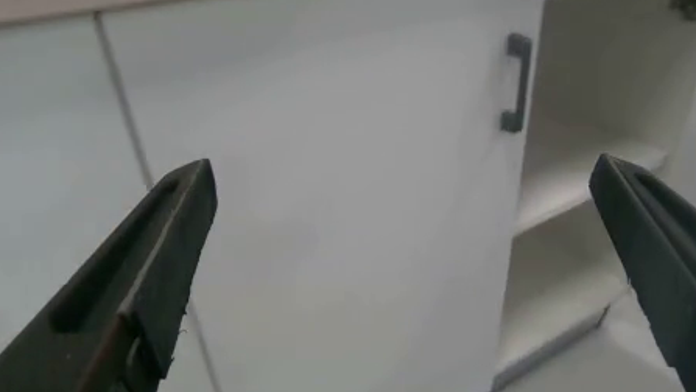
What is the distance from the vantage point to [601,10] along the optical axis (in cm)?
82.9

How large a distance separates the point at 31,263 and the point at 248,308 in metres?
0.18

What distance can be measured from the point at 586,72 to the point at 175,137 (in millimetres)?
780

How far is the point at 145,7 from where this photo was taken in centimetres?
32.0

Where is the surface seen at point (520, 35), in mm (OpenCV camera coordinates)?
(173, -161, 500)

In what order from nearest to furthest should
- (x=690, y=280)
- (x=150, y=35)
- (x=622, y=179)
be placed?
1. (x=690, y=280)
2. (x=622, y=179)
3. (x=150, y=35)

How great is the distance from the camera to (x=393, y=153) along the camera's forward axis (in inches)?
19.03

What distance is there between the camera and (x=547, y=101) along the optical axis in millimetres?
976

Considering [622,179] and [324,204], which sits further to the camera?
[324,204]

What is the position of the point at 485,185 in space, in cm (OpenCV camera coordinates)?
(15.9, -1.2, 58.3)

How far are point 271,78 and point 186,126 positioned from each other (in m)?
0.07

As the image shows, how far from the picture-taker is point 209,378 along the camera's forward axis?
49.4 centimetres

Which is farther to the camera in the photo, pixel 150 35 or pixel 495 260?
pixel 495 260

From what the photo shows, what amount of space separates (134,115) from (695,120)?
80.7 cm

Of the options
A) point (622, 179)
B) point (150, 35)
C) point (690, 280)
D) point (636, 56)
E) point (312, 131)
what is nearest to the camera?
point (690, 280)

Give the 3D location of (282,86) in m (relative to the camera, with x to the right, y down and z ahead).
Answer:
(-0.050, -0.085, 0.393)

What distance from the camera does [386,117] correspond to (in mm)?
460

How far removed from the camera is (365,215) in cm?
50.2

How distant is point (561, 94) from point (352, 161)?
0.65 metres

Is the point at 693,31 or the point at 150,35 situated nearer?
the point at 150,35

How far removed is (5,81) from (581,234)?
99.3 cm

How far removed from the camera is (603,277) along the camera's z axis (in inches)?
39.18

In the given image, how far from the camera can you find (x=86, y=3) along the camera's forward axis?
30.1 cm
